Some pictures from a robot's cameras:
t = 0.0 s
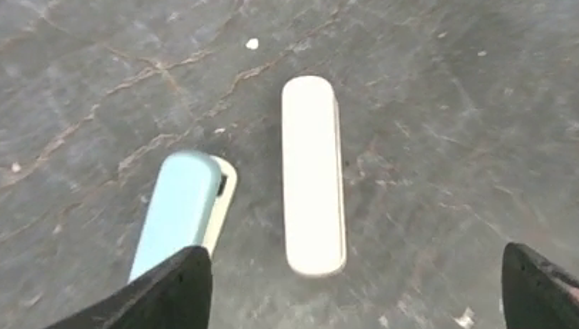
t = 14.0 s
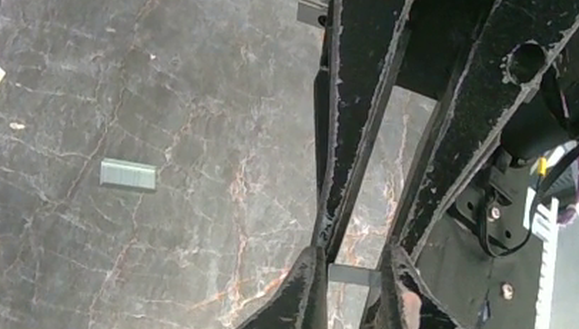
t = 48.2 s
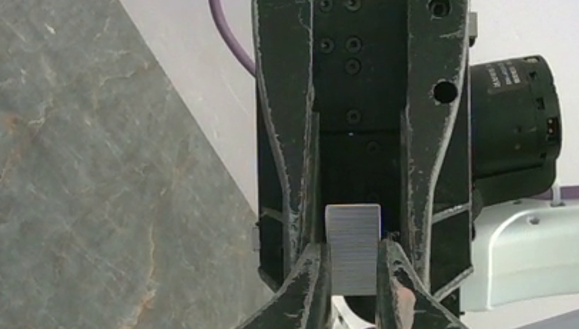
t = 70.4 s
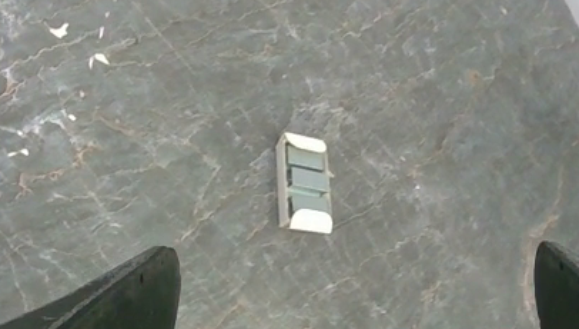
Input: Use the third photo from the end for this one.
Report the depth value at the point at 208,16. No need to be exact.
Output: 37 cm.
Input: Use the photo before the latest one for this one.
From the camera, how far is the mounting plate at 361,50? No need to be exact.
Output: 22 cm.
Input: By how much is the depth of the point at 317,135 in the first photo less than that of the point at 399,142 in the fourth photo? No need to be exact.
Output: 15 cm.
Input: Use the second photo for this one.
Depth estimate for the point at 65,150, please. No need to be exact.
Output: 30 cm.
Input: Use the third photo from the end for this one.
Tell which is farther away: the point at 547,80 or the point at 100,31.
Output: The point at 547,80.
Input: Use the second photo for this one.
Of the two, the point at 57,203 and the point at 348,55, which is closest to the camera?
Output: The point at 348,55.
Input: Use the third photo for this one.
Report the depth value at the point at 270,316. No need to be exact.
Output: 10 cm.
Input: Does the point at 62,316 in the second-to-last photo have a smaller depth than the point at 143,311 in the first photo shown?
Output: Nope.
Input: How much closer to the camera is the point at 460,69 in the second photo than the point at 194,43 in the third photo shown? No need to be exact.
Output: 55 cm.
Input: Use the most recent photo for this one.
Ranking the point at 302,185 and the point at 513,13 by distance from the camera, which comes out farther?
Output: The point at 513,13.
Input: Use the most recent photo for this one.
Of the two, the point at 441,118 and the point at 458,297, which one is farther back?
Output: The point at 441,118.
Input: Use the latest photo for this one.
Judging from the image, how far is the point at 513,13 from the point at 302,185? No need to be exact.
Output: 38 cm.
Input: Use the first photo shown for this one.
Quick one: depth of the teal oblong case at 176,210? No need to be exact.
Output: 31 cm.
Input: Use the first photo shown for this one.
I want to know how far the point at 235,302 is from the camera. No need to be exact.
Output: 36 cm.
